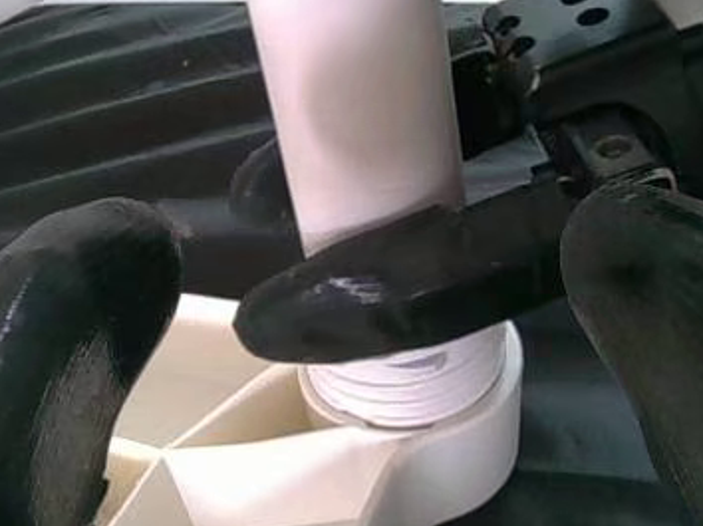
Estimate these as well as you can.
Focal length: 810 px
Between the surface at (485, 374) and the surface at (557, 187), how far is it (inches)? 2.8in
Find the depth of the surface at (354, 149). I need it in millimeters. 161mm
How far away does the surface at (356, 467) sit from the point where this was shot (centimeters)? 21.3cm
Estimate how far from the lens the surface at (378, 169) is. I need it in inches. 6.4in
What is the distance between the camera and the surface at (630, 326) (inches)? 3.5in
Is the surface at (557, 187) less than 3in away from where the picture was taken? No
